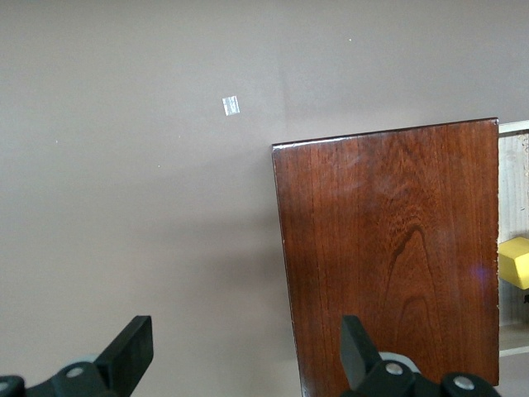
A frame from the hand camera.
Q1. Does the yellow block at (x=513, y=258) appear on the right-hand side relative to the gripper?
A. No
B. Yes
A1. B. Yes

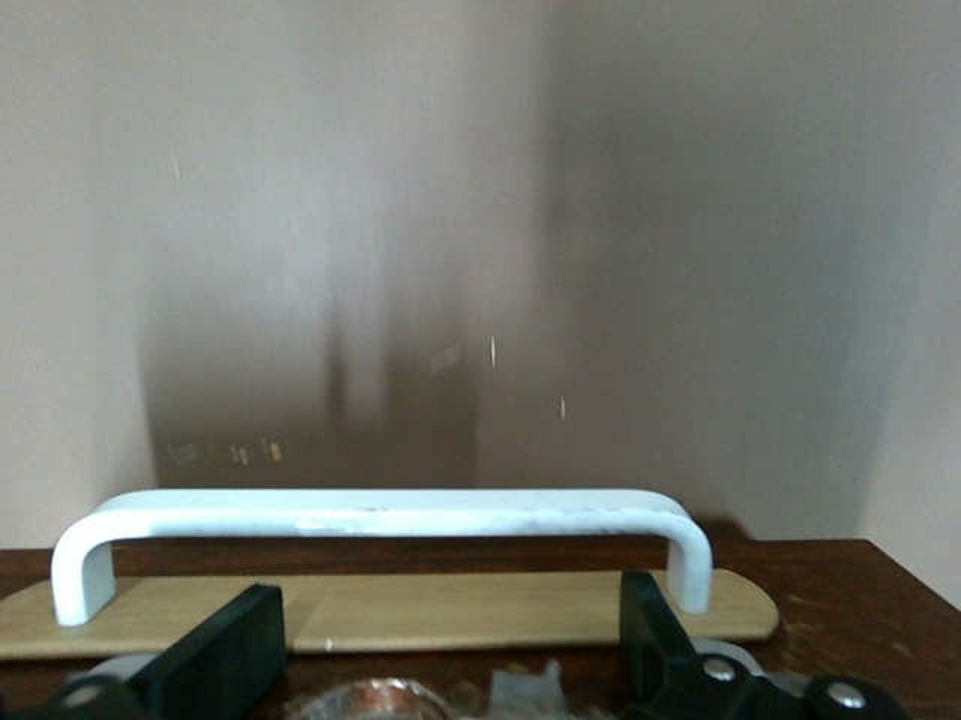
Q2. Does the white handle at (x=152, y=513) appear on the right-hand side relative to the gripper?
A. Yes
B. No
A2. B. No

